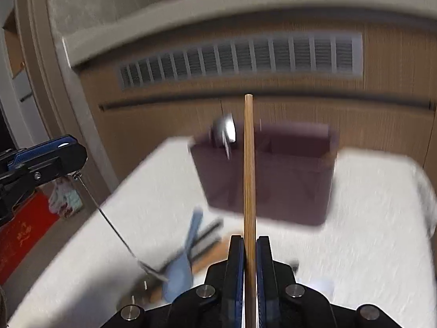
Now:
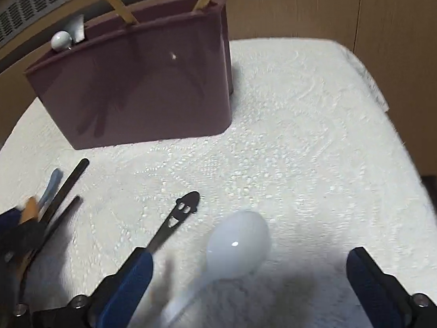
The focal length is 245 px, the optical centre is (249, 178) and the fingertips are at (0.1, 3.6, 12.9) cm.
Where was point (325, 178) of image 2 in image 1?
[373, 270]
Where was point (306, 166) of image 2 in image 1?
[364, 261]
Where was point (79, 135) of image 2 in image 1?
[214, 198]
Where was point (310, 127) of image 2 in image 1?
[373, 233]
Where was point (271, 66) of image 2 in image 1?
[358, 181]
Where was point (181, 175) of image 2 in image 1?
[288, 249]
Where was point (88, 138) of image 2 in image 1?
[223, 204]
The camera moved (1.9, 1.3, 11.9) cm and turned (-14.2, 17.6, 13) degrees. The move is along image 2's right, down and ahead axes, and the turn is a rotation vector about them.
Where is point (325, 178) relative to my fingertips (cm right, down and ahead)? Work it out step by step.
In image 1: (373, 270)
Lens distortion: too large to triangulate
Depth by eye ≈ 16.5 cm
Right of the camera ≈ 5.3 cm
Down from the camera ≈ 0.0 cm
From the fingertips = (right, down, depth) − fingertips = (5.3, 0.0, 16.5) − (0.1, 3.6, 12.9) = (5.2, -3.6, 3.6) cm
Would the fingertips close on that exact spot? no
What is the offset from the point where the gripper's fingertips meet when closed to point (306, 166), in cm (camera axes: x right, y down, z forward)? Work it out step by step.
In image 1: (364, 261)
Lens distortion: too large to triangulate
Depth by eye ≈ 17.2 cm
Right of the camera = (x − centre x) × depth ÷ focal length = (306 − 249) × 17.2 ÷ 245 = 4.0 cm
Down from the camera = (y − centre y) × depth ÷ focal length = (166 − 178) × 17.2 ÷ 245 = -0.8 cm
From the fingertips = (right, down, depth) − fingertips = (4.0, -0.8, 17.2) − (0.1, 3.6, 12.9) = (3.9, -4.4, 4.3) cm
Would the fingertips close on that exact spot? no
